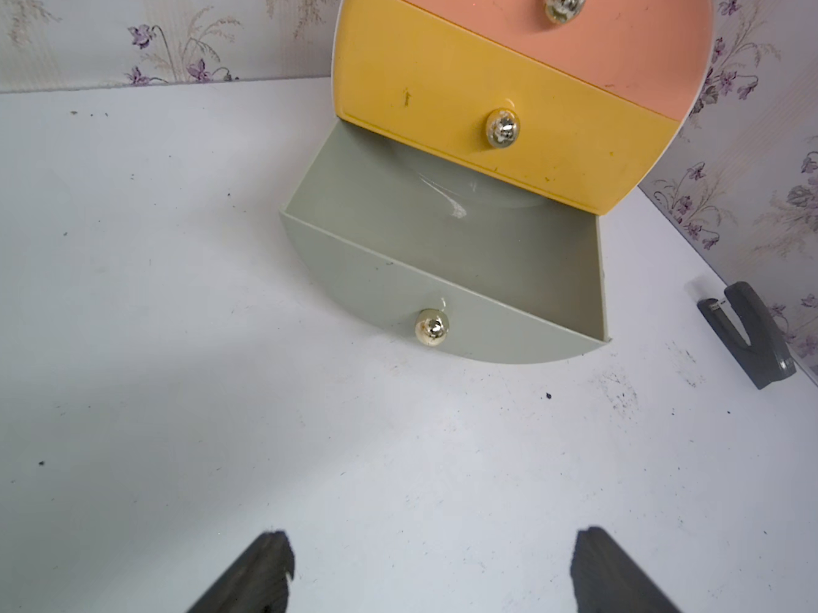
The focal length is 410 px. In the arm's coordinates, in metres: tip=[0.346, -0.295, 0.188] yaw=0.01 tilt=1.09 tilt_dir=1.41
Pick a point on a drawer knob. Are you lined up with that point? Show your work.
Drawer knob: pixel (431, 326)
Going straight down, the gripper lands at: (338, 587)
Gap right in the picture ≈ 0.034 m
Gap up in the picture ≈ 0.133 m
Picture right, in the arm's axes = (cos(yaw), sin(yaw)) = (cos(0.01), sin(0.01)) = (1.000, 0.010)
Picture up, in the arm's axes = (-sin(yaw), cos(yaw)) = (-0.010, 1.000)
Move = gap right × picture right + gap up × picture up = 0.034 × (1.000, 0.010) + 0.133 × (-0.010, 1.000) = (0.033, 0.133) m
Target = tip + move = (0.346, -0.295) + (0.033, 0.133) = (0.379, -0.162) m
Distance to move = √(0.033² + 0.133²) = 0.137 m
Lined up (within 0.02 m)? 0.137 ≥ 0.02, so no
